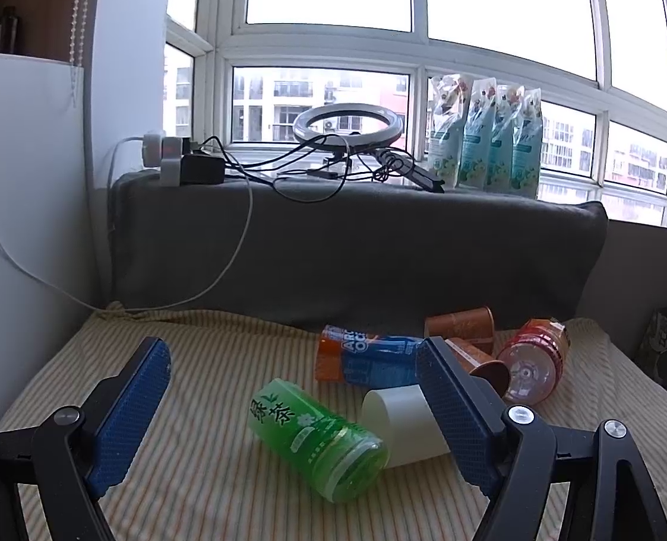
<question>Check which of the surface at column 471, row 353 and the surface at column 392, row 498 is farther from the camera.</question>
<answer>the surface at column 471, row 353</answer>
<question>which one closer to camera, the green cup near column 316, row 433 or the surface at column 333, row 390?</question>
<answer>the green cup near column 316, row 433</answer>
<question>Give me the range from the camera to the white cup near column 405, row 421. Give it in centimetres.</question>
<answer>27.1 centimeters</answer>
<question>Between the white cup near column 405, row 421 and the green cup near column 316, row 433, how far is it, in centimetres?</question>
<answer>7.1 centimeters</answer>
